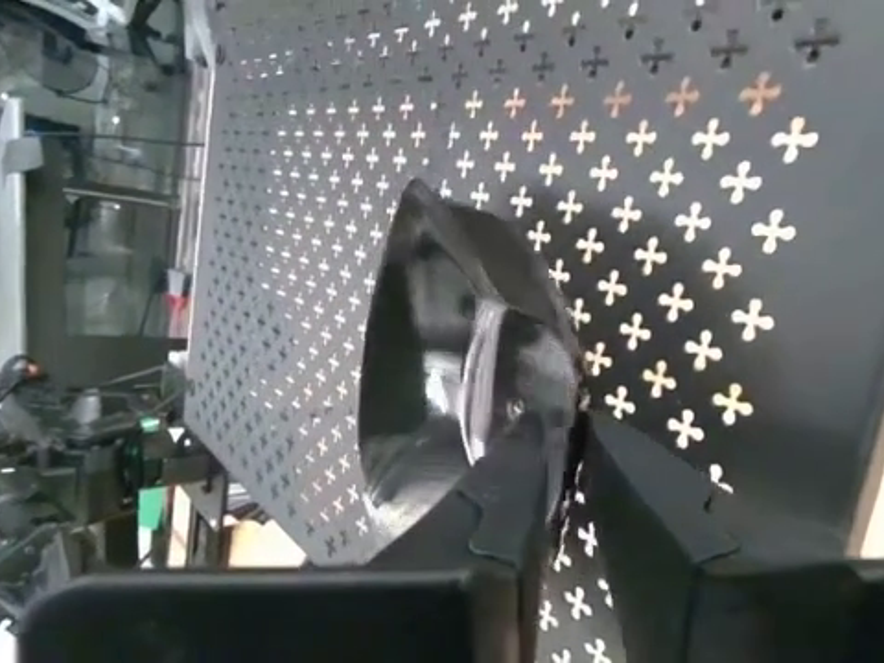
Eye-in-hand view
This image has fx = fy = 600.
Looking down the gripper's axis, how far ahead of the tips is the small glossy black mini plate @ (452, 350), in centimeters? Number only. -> 2.4
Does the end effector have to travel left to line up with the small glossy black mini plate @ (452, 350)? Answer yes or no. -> yes
